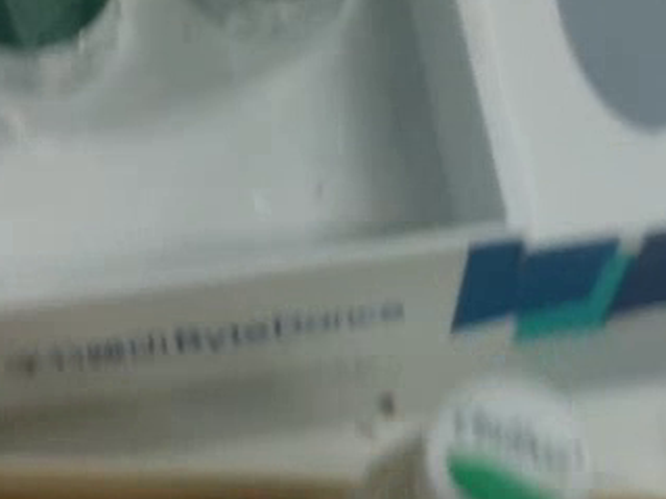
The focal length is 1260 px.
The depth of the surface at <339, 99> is 0.486 m.
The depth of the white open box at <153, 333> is 0.392 m.
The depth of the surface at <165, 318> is 0.385 m.
